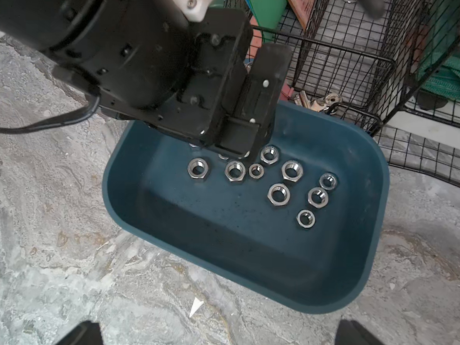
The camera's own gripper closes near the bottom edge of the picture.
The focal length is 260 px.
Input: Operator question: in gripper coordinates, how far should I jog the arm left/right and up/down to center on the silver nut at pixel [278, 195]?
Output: 2.4 inches to the right; 2.0 inches down
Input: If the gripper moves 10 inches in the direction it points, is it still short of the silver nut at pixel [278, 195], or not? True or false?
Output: False
